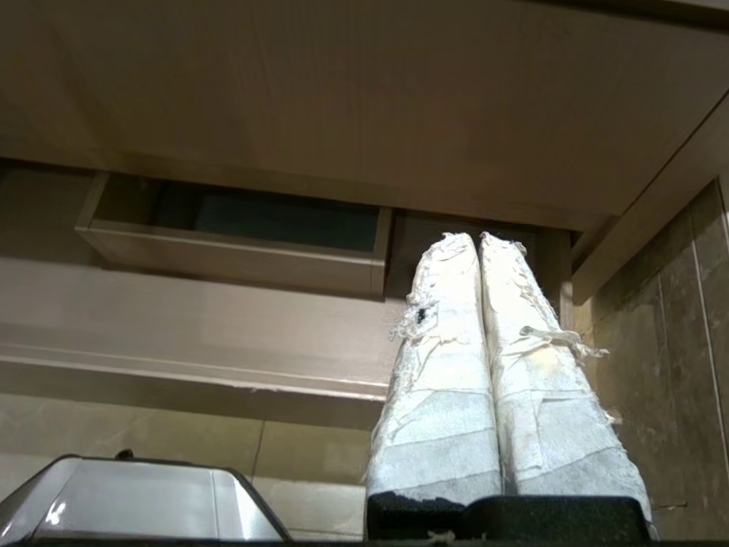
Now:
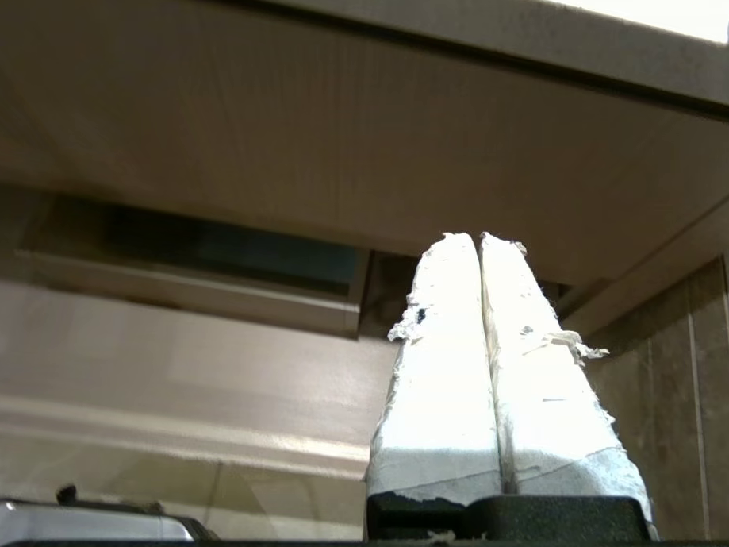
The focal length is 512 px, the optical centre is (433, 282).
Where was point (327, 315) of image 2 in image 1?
[354, 279]
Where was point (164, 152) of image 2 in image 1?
[210, 112]
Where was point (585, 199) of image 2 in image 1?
[583, 126]
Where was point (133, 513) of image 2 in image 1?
[185, 465]
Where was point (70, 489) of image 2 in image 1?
[127, 451]
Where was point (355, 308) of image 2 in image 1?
[381, 264]
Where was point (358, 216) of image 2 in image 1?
[380, 166]
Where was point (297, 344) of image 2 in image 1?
[329, 308]
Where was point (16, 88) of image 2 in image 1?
[87, 59]
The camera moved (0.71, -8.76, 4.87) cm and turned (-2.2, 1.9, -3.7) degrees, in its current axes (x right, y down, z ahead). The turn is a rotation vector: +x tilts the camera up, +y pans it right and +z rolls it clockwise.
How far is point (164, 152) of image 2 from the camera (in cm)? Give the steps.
In image 1: (210, 112)
Lens distortion: small
With the camera's turn undone = (210, 112) rotated by (2.2, -1.9, 3.7) degrees = (199, 72)
Disparity in y = 72 - 152 = -80 px
Pixels from centre = 72 - 282 = -210 px
Depth = (focal length * move down - pixels from centre * move ahead) / disparity = (512 * (-8.76) - (-210) * 4.87) / (-80) = (-4485.12 - (-1022.7)) / (-80) = -3462.42 / (-80) = 43.3 cm
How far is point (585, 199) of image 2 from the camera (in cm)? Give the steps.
In image 1: (583, 126)
Lens distortion: small
With the camera's turn undone = (583, 126) rotated by (2.2, -1.9, 3.7) degrees = (577, 115)
Disparity in y = 115 - 199 = -84 px
Pixels from centre = 115 - 282 = -167 px
Depth = (focal length * move down - pixels from centre * move ahead) / disparity = (512 * (-8.76) - (-167) * 4.87) / (-84) = (-4485.12 - (-813.29)) / (-84) = -3671.83 / (-84) = 43.7 cm
